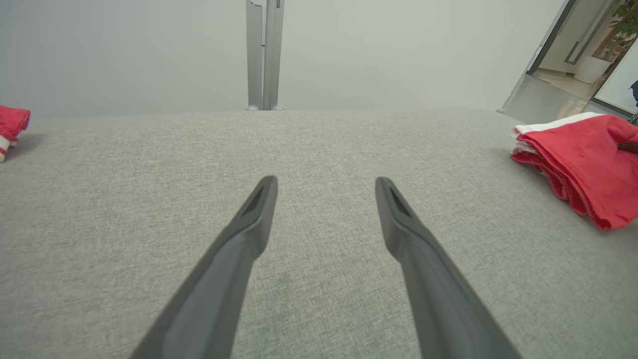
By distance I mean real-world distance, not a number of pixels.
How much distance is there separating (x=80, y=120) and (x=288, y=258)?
0.957 ft

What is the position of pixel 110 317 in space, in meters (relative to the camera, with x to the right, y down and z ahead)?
(-0.104, 0.073, 0.115)

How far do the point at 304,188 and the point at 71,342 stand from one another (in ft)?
0.528

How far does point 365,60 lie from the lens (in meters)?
0.662

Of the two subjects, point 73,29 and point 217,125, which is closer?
point 217,125

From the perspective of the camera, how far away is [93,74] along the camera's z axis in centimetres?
46.6

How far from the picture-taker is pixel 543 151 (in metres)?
0.277

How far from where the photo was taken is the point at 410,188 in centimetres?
23.3

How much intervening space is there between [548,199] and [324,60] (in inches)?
21.20

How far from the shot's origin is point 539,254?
19.6 centimetres

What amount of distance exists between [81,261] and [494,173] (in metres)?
0.380

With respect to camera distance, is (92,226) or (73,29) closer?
(92,226)

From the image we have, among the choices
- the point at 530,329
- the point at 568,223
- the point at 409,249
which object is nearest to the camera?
the point at 409,249

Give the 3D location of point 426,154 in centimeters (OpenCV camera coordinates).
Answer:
(12.9, -2.0, 29.1)

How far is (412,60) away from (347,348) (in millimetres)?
775

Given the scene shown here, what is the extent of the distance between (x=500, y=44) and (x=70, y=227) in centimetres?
111.1

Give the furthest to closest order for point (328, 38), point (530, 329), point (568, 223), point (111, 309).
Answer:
1. point (328, 38)
2. point (568, 223)
3. point (530, 329)
4. point (111, 309)

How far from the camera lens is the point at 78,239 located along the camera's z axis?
0.142m

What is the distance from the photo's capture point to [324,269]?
0.154m

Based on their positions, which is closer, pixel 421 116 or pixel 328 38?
pixel 421 116

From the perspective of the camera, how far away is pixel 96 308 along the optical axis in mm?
117

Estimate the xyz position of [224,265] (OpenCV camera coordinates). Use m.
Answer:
(-0.026, 0.026, 0.066)

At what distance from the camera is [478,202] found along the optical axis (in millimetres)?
234
